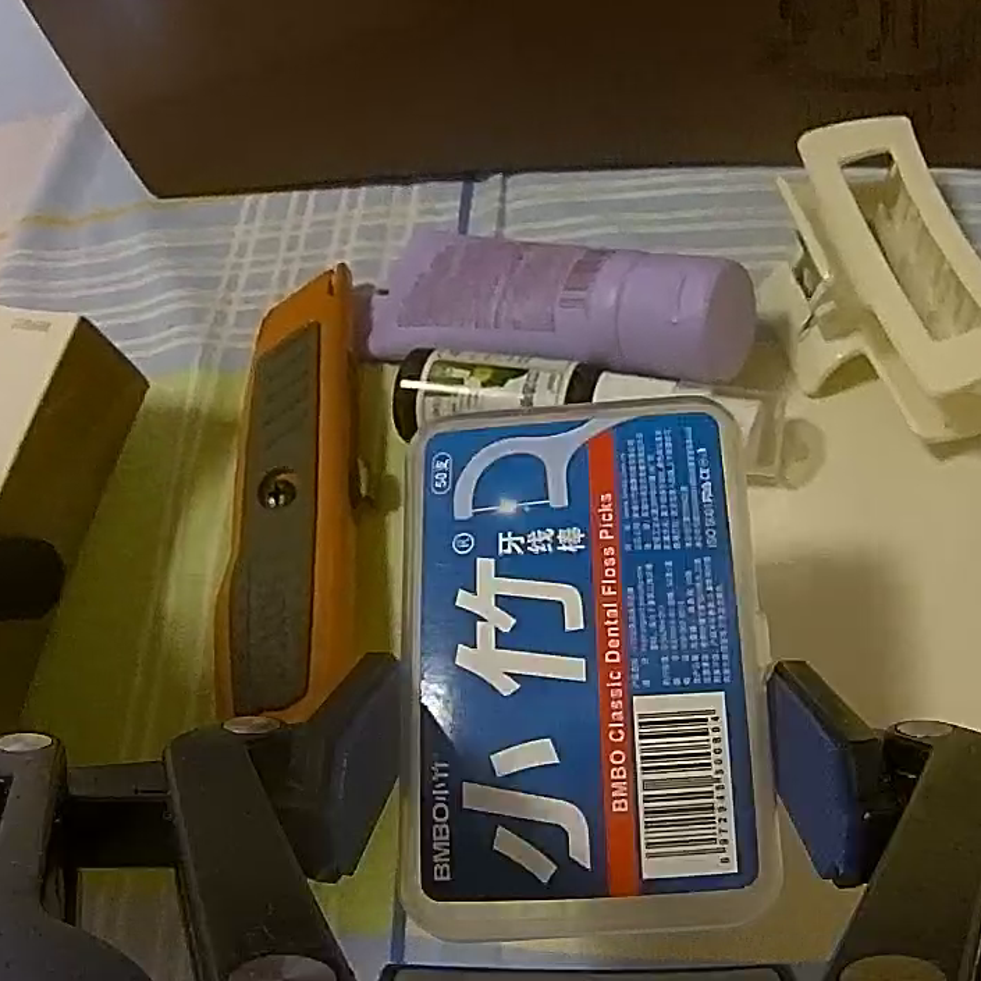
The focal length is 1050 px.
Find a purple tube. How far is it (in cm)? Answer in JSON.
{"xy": [573, 304], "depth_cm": 24.0}
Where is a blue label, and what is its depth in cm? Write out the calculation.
Pixel: (589, 654)
Endpoints: (418, 665), (743, 648)
Span in pixels = sqrt((743 - 418)^2 + (665 - 648)^2) = 325 px
Actual span: about 4.3 cm
Distance from the camera = focal length * actual span / span in pixels = 1050 * 4.3 / 325 = 13.9 cm
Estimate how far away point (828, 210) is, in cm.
24.0
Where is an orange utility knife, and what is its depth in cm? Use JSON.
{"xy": [291, 500], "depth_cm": 23.9}
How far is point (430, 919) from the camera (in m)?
0.121
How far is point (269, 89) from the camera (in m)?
0.286
